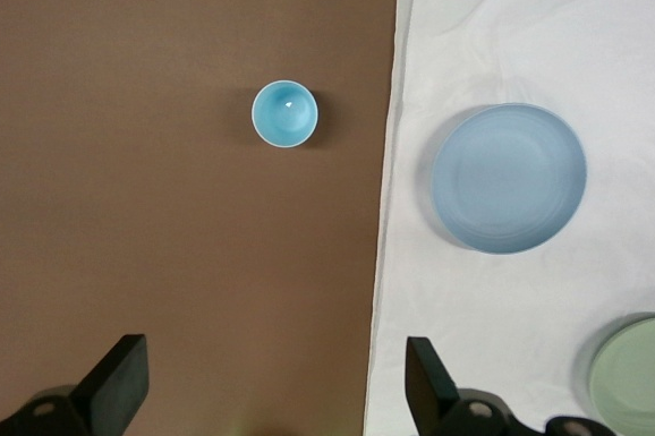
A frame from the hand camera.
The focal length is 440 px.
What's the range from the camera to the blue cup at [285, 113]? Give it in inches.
22.8 in
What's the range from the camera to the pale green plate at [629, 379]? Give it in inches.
24.7 in
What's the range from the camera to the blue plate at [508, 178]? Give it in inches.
22.8 in
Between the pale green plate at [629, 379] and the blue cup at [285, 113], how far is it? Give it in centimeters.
62.0 cm
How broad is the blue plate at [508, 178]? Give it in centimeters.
20.2 cm
